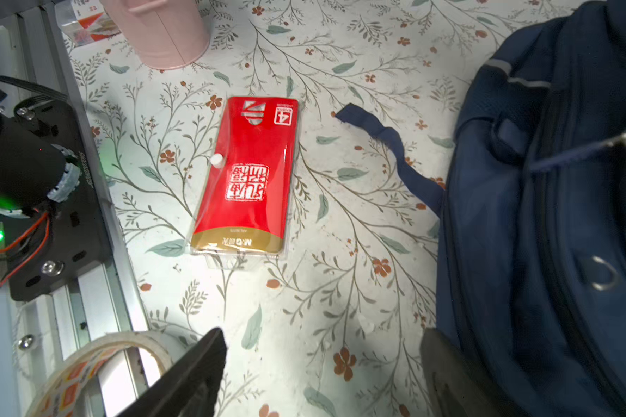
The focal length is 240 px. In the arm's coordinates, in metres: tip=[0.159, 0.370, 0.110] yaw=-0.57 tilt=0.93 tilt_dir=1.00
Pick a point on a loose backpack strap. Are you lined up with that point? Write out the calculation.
Loose backpack strap: at (399, 149)
Where the gripper would land if lowered straight down: (329, 339)
Offset right in the image ~ 0.071 m
Offset up in the image ~ 0.164 m
Image right, in the arm's axes = (cos(yaw), sin(yaw)) = (cos(-0.57), sin(-0.57)) = (0.842, -0.540)
Image up, in the arm's axes = (-sin(yaw), cos(yaw)) = (0.540, 0.842)
Move = offset right * image right + offset up * image up = 0.071 * (0.842, -0.540) + 0.164 * (0.540, 0.842) = (0.148, 0.100) m
New position = tip + move = (0.159, 0.370) + (0.148, 0.100) = (0.307, 0.470) m
Distance to move = sqrt(0.148**2 + 0.100**2) = 0.179 m
Lined up (within 0.02 m)? 0.179 >= 0.02, so no
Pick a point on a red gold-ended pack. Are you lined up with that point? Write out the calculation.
Red gold-ended pack: at (245, 175)
Where the gripper would land if lowered straight down: (329, 339)
Offset right in the image ~ -0.083 m
Offset up in the image ~ 0.131 m
Image right, in the arm's axes = (cos(yaw), sin(yaw)) = (cos(-0.57), sin(-0.57)) = (0.842, -0.540)
Image up, in the arm's axes = (-sin(yaw), cos(yaw)) = (0.540, 0.842)
Move = offset right * image right + offset up * image up = -0.083 * (0.842, -0.540) + 0.131 * (0.540, 0.842) = (0.001, 0.155) m
New position = tip + move = (0.159, 0.370) + (0.001, 0.155) = (0.160, 0.525) m
Distance to move = sqrt(0.001**2 + 0.155**2) = 0.155 m
Lined up (within 0.02 m)? 0.155 >= 0.02, so no
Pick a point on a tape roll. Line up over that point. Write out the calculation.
Tape roll: at (91, 366)
Where the gripper would land if lowered straight down: (329, 339)
Offset right in the image ~ -0.166 m
Offset up in the image ~ -0.017 m
Image right, in the arm's axes = (cos(yaw), sin(yaw)) = (cos(-0.57), sin(-0.57)) = (0.842, -0.540)
Image up, in the arm's axes = (-sin(yaw), cos(yaw)) = (0.540, 0.842)
Move = offset right * image right + offset up * image up = -0.166 * (0.842, -0.540) + (-0.017) * (0.540, 0.842) = (-0.149, 0.075) m
New position = tip + move = (0.159, 0.370) + (-0.149, 0.075) = (0.010, 0.445) m
Distance to move = sqrt((-0.149)**2 + 0.075**2) = 0.167 m
Lined up before the move (within 0.02 m)? 0.167 >= 0.02, so no
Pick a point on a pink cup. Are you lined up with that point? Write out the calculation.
Pink cup: at (161, 29)
Where the gripper would land if lowered straight down: (329, 339)
Offset right in the image ~ -0.185 m
Offset up in the image ~ 0.276 m
Image right, in the arm's axes = (cos(yaw), sin(yaw)) = (cos(-0.57), sin(-0.57)) = (0.842, -0.540)
Image up, in the arm's axes = (-sin(yaw), cos(yaw)) = (0.540, 0.842)
Move = offset right * image right + offset up * image up = -0.185 * (0.842, -0.540) + 0.276 * (0.540, 0.842) = (-0.007, 0.332) m
New position = tip + move = (0.159, 0.370) + (-0.007, 0.332) = (0.152, 0.702) m
Distance to move = sqrt((-0.007)**2 + 0.332**2) = 0.332 m
Lined up (within 0.02 m)? 0.332 >= 0.02, so no
